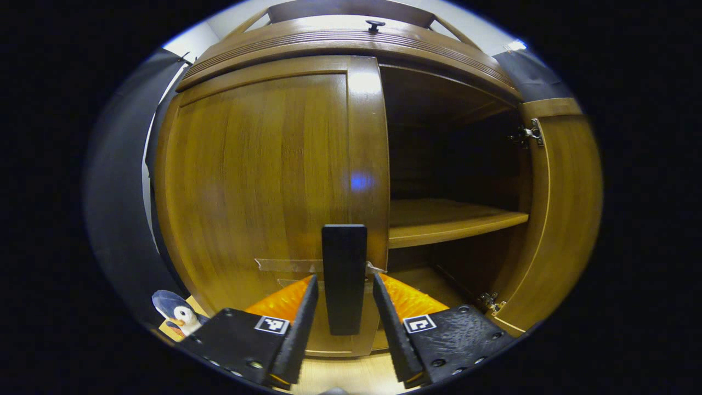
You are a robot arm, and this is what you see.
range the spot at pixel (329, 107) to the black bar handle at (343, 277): 153 mm
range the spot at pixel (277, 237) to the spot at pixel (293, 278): 48 mm
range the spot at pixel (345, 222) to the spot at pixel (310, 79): 151 mm
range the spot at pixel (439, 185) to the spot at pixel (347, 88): 449 mm
